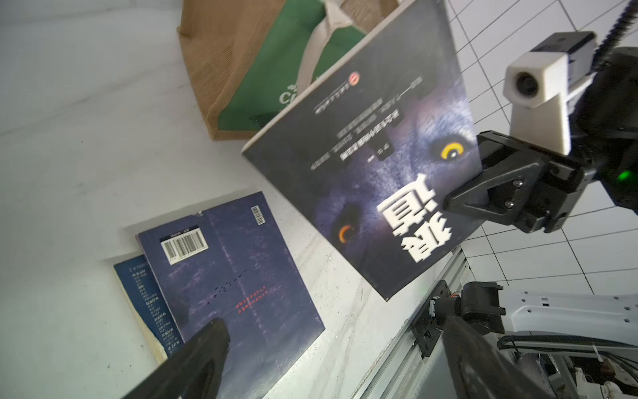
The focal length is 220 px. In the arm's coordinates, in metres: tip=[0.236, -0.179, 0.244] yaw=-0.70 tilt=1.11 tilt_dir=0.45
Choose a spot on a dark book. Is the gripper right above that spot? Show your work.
Dark book: at (366, 153)
Spot straight below the gripper: (200, 328)
Gap right in the image ≈ 0.028 m
Gap up in the image ≈ 0.100 m
Image right, in the arm's axes = (cos(yaw), sin(yaw)) = (cos(-0.70), sin(-0.70)) = (0.765, -0.644)
Image up, in the arm's axes = (-sin(yaw), cos(yaw)) = (0.644, 0.765)
Move = gap right * image right + gap up * image up = 0.028 * (0.765, -0.644) + 0.100 * (0.644, 0.765) = (0.086, 0.058) m
Goal = tip + move = (0.236, -0.179) + (0.086, 0.058) = (0.322, -0.121) m
Length of the move = sqrt(0.086^2 + 0.058^2) = 0.104 m
Lined up (within 0.02 m)? 0.104 >= 0.02, so no
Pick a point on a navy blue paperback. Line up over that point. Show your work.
Navy blue paperback: at (134, 272)
Spot straight below the gripper: (200, 328)
Gap right in the image ≈ -0.074 m
Gap up in the image ≈ 0.046 m
Image right, in the arm's axes = (cos(yaw), sin(yaw)) = (cos(-0.70), sin(-0.70)) = (0.765, -0.644)
Image up, in the arm's axes = (-sin(yaw), cos(yaw)) = (0.644, 0.765)
Move = gap right * image right + gap up * image up = -0.074 * (0.765, -0.644) + 0.046 * (0.644, 0.765) = (-0.027, 0.083) m
Goal = tip + move = (0.236, -0.179) + (-0.027, 0.083) = (0.209, -0.096) m
Length of the move = sqrt((-0.027)^2 + 0.083^2) = 0.087 m
Lined up before moving (within 0.02 m)? 0.087 >= 0.02, so no
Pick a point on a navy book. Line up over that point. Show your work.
Navy book: at (218, 255)
Spot straight below the gripper: (200, 328)
Gap right in the image ≈ -0.004 m
Gap up in the image ≈ 0.071 m
Image right, in the arm's axes = (cos(yaw), sin(yaw)) = (cos(-0.70), sin(-0.70)) = (0.765, -0.644)
Image up, in the arm's axes = (-sin(yaw), cos(yaw)) = (0.644, 0.765)
Move = gap right * image right + gap up * image up = -0.004 * (0.765, -0.644) + 0.071 * (0.644, 0.765) = (0.043, 0.057) m
Goal = tip + move = (0.236, -0.179) + (0.043, 0.057) = (0.279, -0.122) m
Length of the move = sqrt(0.043^2 + 0.057^2) = 0.071 m
Lined up before moving (within 0.02 m)? 0.071 >= 0.02, so no
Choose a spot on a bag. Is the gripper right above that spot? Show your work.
Bag: at (253, 46)
Spot straight below the gripper: (200, 328)
Gap right in the image ≈ -0.046 m, ignoring height (the point only appears right of the landing spot because of the viewpoint)
Gap up in the image ≈ 0.227 m
Image right, in the arm's axes = (cos(yaw), sin(yaw)) = (cos(-0.70), sin(-0.70)) = (0.765, -0.644)
Image up, in the arm's axes = (-sin(yaw), cos(yaw)) = (0.644, 0.765)
Move = gap right * image right + gap up * image up = -0.046 * (0.765, -0.644) + 0.227 * (0.644, 0.765) = (0.111, 0.203) m
Goal = tip + move = (0.236, -0.179) + (0.111, 0.203) = (0.347, 0.024) m
Length of the move = sqrt(0.111^2 + 0.203^2) = 0.231 m
Lined up (within 0.02 m)? 0.231 >= 0.02, so no
